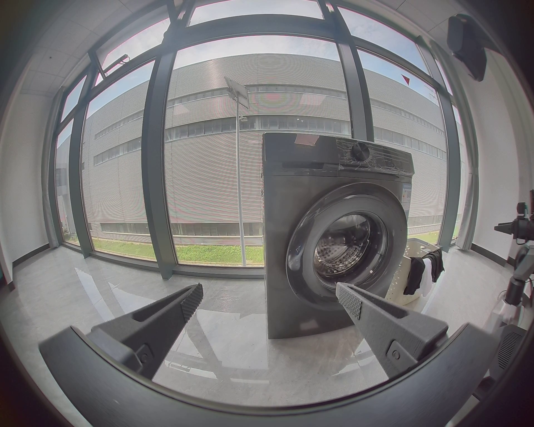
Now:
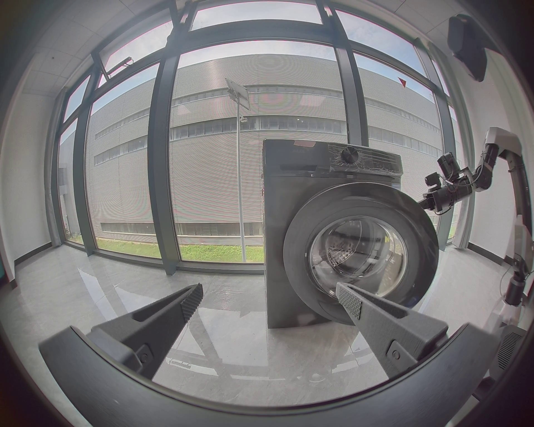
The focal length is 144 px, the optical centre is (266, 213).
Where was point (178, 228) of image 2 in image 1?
[177, 229]
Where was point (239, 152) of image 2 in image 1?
[238, 152]
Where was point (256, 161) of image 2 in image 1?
[256, 160]
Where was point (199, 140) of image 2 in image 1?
[196, 138]
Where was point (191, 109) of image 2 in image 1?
[190, 109]
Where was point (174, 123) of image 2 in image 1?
[173, 123]
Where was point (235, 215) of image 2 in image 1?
[234, 215]
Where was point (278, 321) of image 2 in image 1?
[279, 330]
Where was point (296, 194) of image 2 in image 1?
[300, 196]
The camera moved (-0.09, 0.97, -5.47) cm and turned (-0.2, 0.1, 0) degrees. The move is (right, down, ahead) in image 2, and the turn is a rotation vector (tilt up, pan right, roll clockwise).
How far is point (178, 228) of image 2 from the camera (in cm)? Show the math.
Same point in image 1: (177, 229)
Lens distortion: too large to triangulate
Depth by eye ≈ 109.7 cm
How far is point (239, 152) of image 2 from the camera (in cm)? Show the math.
Same point in image 1: (238, 152)
Lens distortion: small
With the camera's turn undone = (238, 152) rotated by (0.2, -0.1, 0) degrees = (238, 151)
Disparity in x = 238 - 239 = -1 px, too small to triangulate
Depth by eye ≈ 95.9 cm
